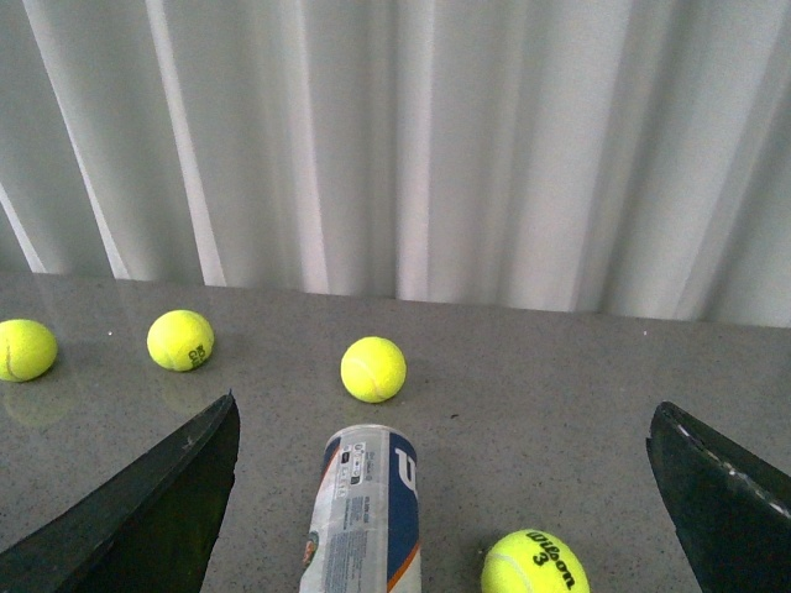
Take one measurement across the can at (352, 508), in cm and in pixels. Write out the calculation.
Physical size ≈ 7.3 cm
Endpoints: (314, 508), (417, 508)
Apparent size = 417 − 314 = 103 px
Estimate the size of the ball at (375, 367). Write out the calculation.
Physical size ≈ 6.9 cm
Endpoints: (343, 384), (402, 355)
Apparent size = √((402 − 343)² + (384 − 355)²) = 66 px
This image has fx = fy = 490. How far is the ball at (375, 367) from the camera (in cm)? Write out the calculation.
Depth = focal length × physical size ÷ apparent size = 490 × 6.9 ÷ 66 = 51.2 cm
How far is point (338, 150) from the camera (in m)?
0.627
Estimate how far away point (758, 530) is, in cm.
7.3
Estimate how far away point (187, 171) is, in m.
0.637
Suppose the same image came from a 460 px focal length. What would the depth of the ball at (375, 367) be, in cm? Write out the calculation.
Depth = focal length × physical size ÷ apparent size = 460 × 6.9 ÷ 66 = 48.1 cm
